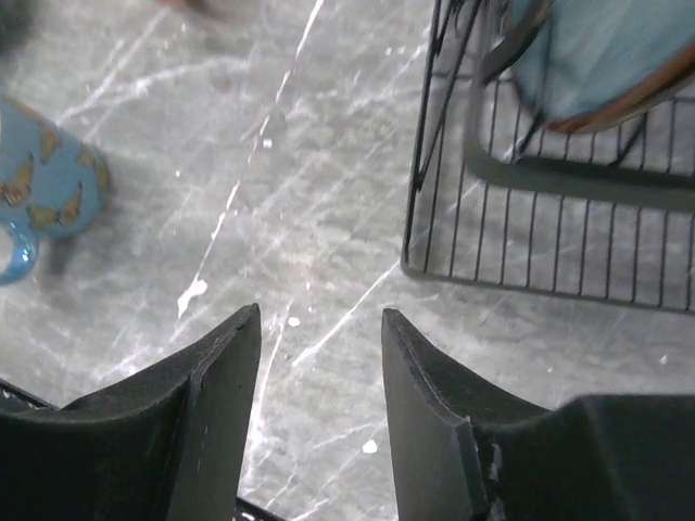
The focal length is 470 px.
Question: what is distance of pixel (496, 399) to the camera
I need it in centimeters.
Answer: Around 7.7 centimetres

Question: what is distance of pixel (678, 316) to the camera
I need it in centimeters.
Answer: Around 34.1 centimetres

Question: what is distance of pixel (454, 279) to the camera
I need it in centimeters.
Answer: Around 35.1 centimetres

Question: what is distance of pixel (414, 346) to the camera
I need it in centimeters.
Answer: Around 10.6 centimetres

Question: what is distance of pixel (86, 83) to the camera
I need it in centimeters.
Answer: Around 39.1 centimetres

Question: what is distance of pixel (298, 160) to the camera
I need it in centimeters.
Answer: Around 37.2 centimetres

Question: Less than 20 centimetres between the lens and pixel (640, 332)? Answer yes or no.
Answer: No

